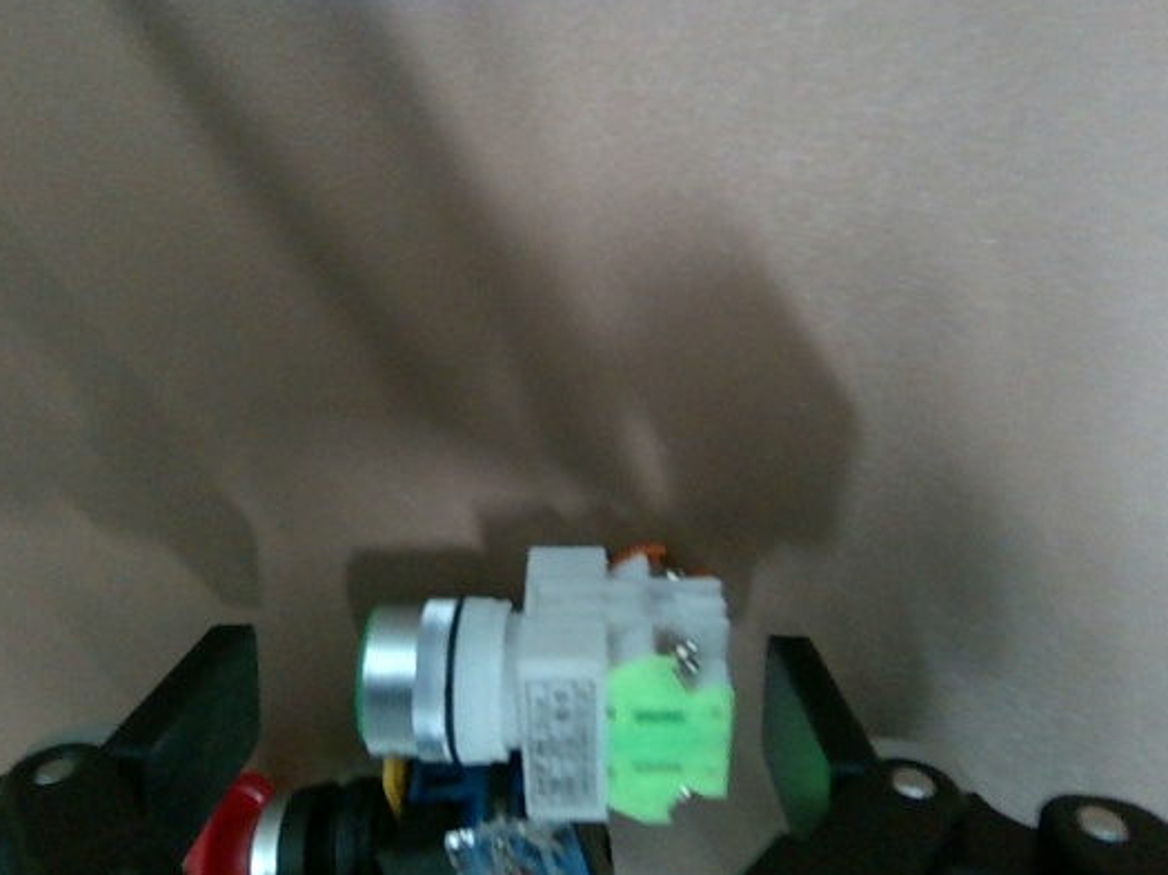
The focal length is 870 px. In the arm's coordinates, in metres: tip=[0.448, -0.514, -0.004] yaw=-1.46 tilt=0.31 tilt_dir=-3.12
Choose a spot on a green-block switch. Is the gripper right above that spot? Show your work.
Green-block switch: pixel (548, 711)
Where the gripper would land: (513, 685)
Error right in the image ≈ 0.008 m
Error up in the image ≈ 0.016 m (as if seen from straight overhead; perspective puts the point's pixel below the landing spot)
Image right, in the arm's axes = (cos(yaw), sin(yaw)) = (cos(-1.46), sin(-1.46)) = (0.111, -0.994)
Image up, in the arm's axes = (-sin(yaw), cos(yaw)) = (0.994, 0.111)
Move = error right × image right + error up × image up = 0.008 × (0.111, -0.994) + 0.016 × (0.994, 0.111) = (0.017, -0.006) m
Goal = tip + move = (0.448, -0.514) + (0.017, -0.006) = (0.465, -0.520) m
Distance to move = √(0.017² + (-0.006)²) = 0.018 m
Lined up (within 0.02 m)? 0.018 < 0.02, so yes
